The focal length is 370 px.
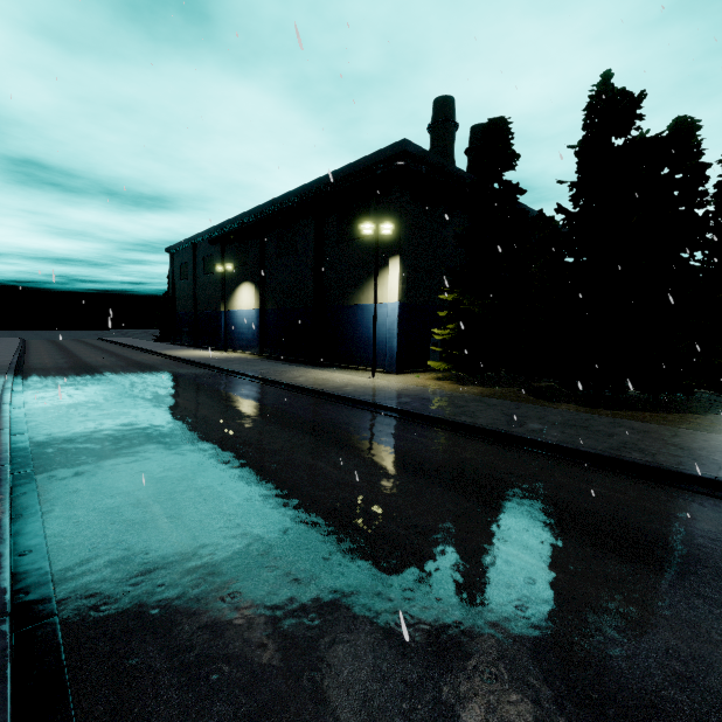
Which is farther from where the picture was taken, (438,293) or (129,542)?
(438,293)

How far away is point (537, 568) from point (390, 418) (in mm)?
8993

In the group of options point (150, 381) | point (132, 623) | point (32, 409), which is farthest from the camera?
point (150, 381)

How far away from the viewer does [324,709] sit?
3.38 metres

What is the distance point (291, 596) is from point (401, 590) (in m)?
1.43

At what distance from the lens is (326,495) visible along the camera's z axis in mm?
7654

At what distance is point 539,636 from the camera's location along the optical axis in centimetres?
427

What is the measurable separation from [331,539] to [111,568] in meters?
3.15

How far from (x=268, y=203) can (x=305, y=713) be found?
40265mm

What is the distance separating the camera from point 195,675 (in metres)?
3.66

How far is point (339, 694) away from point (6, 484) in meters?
7.61

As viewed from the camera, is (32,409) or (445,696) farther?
(32,409)

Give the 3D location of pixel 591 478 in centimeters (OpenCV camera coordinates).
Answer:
(546, 279, 894)

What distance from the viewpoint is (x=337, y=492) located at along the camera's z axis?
7828mm

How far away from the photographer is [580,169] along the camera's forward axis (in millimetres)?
18561

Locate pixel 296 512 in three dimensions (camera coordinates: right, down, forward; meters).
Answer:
(-1.21, 2.82, 6.94)

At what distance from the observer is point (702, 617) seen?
463cm

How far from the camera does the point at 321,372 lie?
26.4 metres

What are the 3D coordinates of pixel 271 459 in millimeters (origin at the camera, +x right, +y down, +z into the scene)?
(-2317, 2561, 9640)

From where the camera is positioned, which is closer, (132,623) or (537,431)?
(132,623)

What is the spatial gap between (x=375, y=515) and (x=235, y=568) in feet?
8.55

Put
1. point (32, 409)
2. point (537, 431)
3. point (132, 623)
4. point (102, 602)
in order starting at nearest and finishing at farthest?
1. point (132, 623)
2. point (102, 602)
3. point (537, 431)
4. point (32, 409)

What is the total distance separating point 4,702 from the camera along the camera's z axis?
3061 mm
